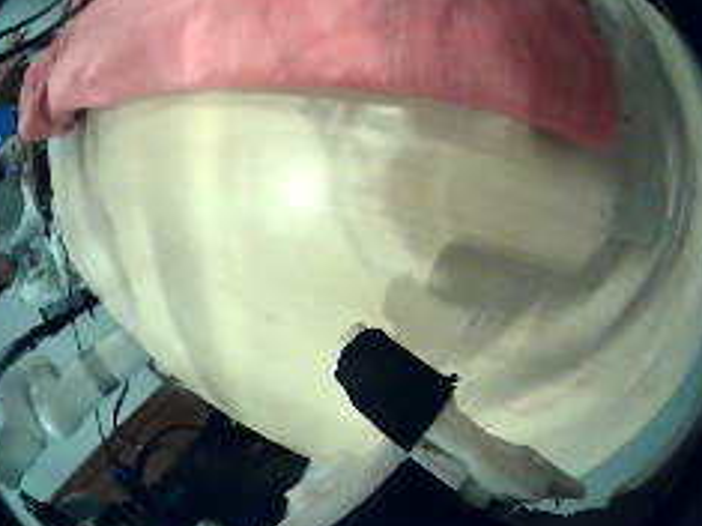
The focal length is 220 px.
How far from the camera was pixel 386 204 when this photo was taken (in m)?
0.077

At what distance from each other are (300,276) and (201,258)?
0.070 metres

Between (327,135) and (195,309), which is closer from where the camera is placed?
(327,135)

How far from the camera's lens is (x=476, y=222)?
7.0 cm

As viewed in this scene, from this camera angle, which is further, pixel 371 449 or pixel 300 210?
pixel 371 449

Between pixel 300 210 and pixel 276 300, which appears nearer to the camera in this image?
pixel 300 210

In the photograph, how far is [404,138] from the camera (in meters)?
0.065

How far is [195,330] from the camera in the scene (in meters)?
0.165

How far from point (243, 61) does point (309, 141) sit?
4.8cm

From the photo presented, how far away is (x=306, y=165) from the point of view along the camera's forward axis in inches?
3.07

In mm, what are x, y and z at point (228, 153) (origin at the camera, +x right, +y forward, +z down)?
(-54, 84, -48)

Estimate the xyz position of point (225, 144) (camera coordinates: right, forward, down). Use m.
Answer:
(-0.055, 0.082, -0.052)

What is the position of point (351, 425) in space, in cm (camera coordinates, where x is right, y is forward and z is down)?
(0.2, 15.3, 12.6)

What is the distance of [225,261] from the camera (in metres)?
0.113

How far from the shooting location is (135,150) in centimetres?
10.1

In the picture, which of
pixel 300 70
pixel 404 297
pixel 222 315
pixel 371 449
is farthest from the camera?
pixel 371 449

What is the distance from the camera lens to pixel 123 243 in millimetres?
156

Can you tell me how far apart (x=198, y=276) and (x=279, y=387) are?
102mm

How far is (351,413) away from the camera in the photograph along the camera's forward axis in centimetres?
14.4

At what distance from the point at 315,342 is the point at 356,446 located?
5.35 inches

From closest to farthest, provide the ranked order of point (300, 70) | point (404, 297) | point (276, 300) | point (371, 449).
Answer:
point (300, 70)
point (404, 297)
point (276, 300)
point (371, 449)

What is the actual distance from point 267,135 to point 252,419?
0.292 m

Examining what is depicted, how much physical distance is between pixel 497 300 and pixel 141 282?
0.284 m
